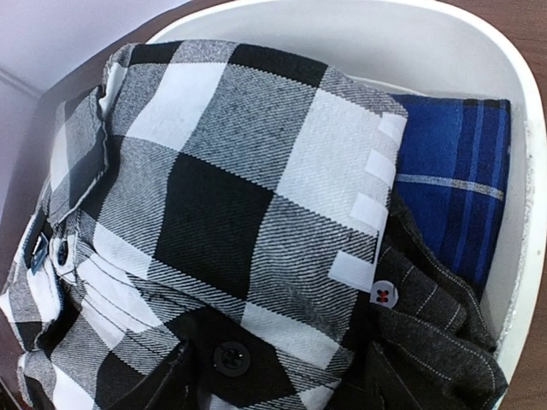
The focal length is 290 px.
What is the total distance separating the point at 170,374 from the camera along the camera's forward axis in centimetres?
6.9

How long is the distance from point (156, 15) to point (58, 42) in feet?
0.834

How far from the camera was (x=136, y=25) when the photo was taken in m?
0.418

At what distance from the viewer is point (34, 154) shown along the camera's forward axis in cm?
42.9

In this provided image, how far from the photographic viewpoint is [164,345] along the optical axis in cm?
8.5

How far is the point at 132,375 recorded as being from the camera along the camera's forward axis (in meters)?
0.088

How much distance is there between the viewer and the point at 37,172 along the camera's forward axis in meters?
0.395

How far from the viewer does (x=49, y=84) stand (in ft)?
1.781

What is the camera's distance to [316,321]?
8.1 cm

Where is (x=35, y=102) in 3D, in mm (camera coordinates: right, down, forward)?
(-640, -265, 546)

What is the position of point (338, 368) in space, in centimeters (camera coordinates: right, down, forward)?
(1.9, 5.2, 7.9)

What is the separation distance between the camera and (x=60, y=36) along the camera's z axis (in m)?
0.408

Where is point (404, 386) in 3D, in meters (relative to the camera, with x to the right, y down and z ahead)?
(0.034, 0.049, 0.061)

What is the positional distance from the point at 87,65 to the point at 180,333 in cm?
57.8
